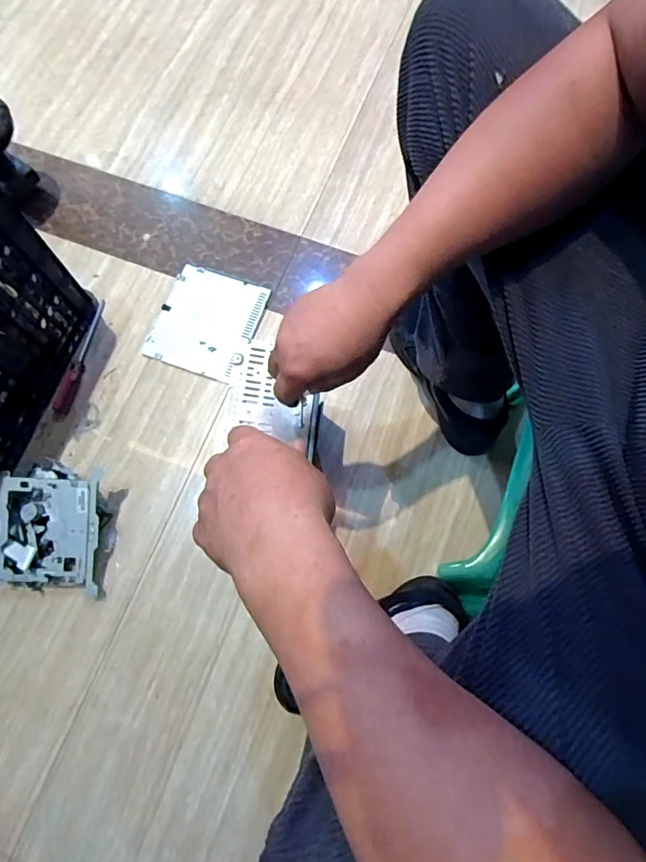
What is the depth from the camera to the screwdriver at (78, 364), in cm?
73.0
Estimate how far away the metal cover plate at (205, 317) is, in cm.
75.6
